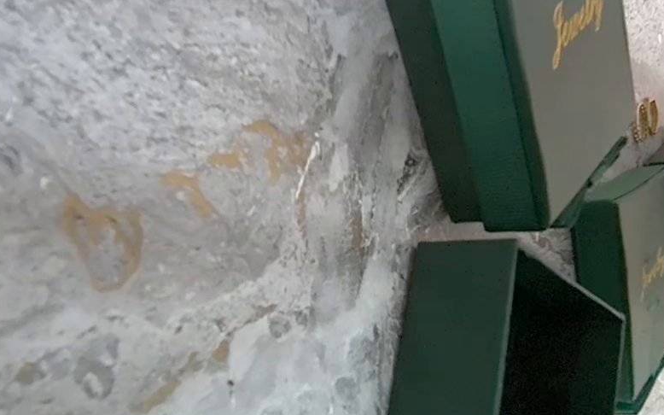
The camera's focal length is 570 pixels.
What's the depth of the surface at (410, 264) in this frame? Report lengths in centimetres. 15.9 cm
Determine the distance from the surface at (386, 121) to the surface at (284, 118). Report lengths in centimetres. 3.5 cm
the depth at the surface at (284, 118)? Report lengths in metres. 0.131 m
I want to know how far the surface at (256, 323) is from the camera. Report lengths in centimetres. 12.2 cm
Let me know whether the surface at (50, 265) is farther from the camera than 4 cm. Yes
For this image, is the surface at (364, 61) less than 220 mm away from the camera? Yes
